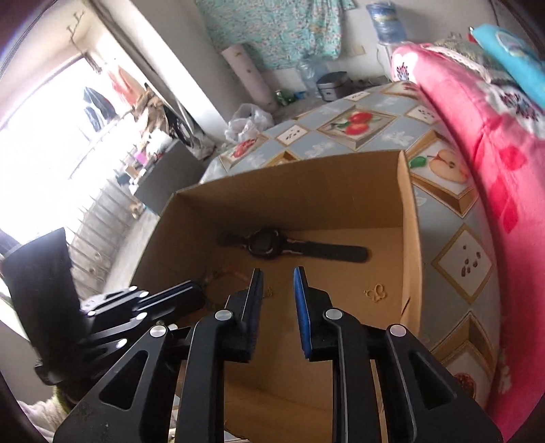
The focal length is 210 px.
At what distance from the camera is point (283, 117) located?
163.9 centimetres

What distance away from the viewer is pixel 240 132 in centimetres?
157.2

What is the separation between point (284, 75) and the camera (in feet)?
5.351

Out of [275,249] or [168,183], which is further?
[168,183]

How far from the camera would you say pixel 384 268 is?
0.660ft

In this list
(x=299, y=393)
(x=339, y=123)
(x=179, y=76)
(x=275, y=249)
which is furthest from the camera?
(x=179, y=76)

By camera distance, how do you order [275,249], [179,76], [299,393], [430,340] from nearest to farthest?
[430,340]
[299,393]
[275,249]
[179,76]

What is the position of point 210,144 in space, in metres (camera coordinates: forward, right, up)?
(1.832, -0.650, 0.757)

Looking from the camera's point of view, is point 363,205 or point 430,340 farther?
point 363,205

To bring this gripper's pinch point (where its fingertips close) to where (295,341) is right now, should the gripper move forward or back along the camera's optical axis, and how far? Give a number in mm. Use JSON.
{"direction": "forward", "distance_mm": 71}

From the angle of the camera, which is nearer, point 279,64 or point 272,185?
point 272,185

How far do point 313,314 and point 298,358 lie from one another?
0.149 metres

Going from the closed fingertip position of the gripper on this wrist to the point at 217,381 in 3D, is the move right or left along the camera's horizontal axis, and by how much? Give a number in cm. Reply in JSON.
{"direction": "left", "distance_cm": 1.9}

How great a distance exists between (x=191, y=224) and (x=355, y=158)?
0.255 m

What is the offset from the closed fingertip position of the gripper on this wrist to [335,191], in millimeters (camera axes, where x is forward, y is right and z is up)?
(70, 54, 69)

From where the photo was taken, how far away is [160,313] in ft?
0.391

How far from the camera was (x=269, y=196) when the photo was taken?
0.239 m

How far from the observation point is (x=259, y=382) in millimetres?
187

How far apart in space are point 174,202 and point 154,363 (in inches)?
10.72

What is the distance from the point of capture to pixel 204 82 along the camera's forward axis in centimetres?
139.7

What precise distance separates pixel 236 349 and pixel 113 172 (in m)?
2.732

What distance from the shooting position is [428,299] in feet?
0.516

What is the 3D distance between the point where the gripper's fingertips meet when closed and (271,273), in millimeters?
138

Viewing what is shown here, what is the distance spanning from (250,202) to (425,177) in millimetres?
238

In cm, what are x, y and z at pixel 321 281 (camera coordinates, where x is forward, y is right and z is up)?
(22.8, 4.8, -6.5)

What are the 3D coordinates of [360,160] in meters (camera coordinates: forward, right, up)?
(0.159, 0.068, 0.053)

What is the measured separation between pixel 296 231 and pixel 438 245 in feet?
0.600
